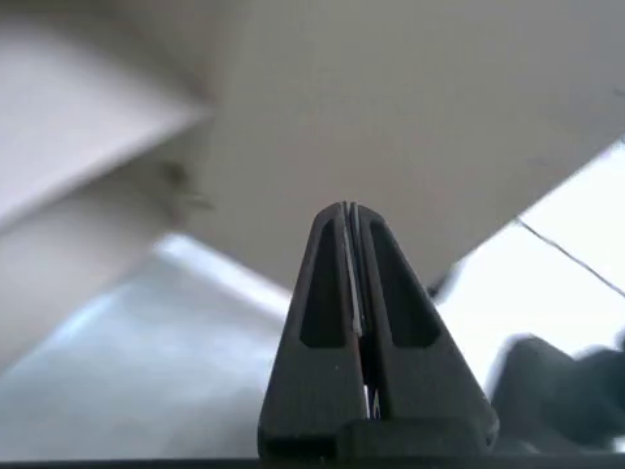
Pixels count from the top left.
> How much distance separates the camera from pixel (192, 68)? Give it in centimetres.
I'd estimate 45.9 cm.
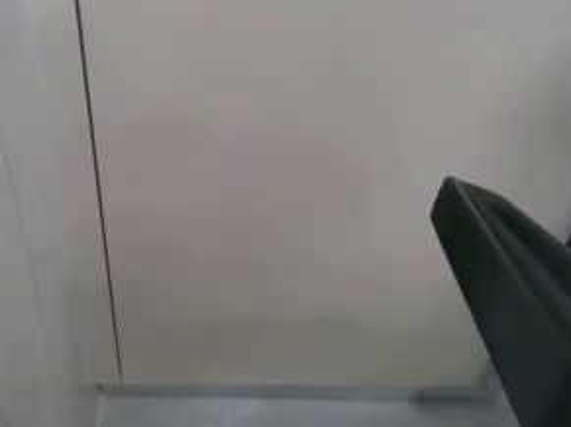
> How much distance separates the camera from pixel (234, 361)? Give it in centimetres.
I'd estimate 65.5 cm.
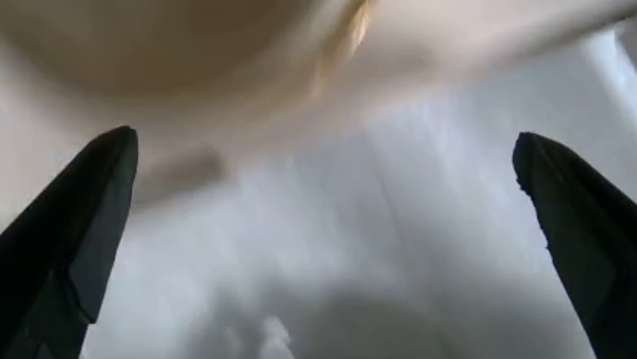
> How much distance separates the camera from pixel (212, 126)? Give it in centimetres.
I'd estimate 21.4 cm.
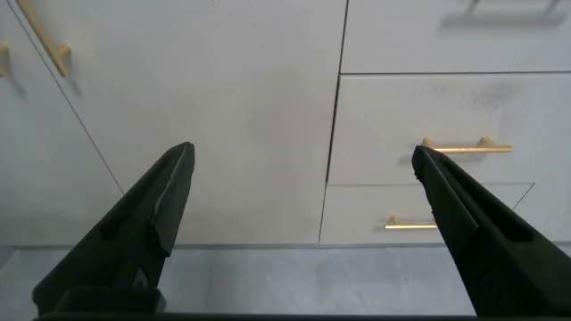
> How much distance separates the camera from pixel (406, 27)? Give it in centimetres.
I'd estimate 36.7 cm.
